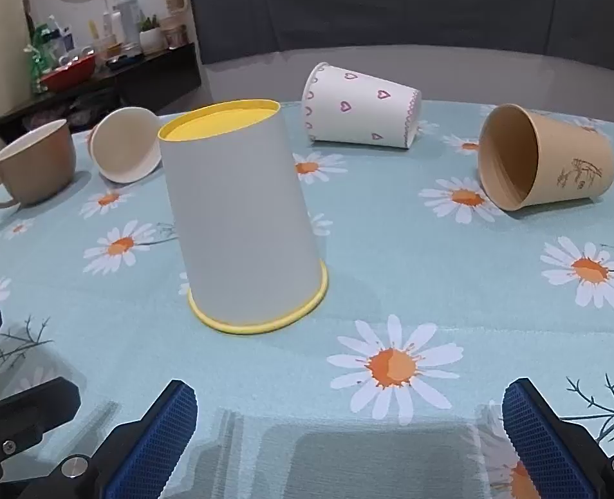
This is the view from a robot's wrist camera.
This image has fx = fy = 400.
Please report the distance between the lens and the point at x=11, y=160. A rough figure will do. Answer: 0.32 m
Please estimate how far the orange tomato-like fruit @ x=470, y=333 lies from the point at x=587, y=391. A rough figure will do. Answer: Not visible
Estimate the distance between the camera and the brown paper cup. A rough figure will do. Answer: 0.20 m
